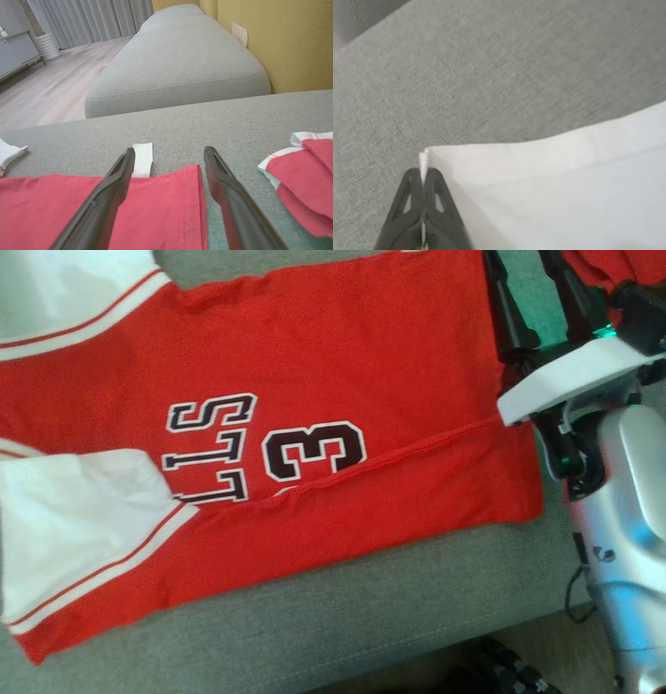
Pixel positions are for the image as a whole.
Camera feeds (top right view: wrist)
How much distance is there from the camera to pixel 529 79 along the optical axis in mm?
140

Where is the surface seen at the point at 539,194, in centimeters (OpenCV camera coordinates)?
(1.6, 2.8, 11.9)

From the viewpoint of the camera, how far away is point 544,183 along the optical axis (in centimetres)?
12.1

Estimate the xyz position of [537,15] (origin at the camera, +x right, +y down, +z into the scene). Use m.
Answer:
(0.017, -0.055, 0.155)

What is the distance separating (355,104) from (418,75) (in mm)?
36

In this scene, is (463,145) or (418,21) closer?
(463,145)

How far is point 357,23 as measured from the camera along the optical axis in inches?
12.29

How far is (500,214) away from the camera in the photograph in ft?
0.375

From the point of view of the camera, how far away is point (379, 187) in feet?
0.386

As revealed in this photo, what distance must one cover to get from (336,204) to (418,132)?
52mm

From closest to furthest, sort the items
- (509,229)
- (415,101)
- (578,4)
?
(509,229) < (415,101) < (578,4)

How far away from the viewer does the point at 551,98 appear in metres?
0.137

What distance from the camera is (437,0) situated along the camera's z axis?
16.4 centimetres

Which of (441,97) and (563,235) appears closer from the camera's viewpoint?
(563,235)

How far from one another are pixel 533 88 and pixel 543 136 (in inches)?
0.93

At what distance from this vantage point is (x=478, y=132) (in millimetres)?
129

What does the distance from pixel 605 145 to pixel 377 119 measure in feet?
0.337
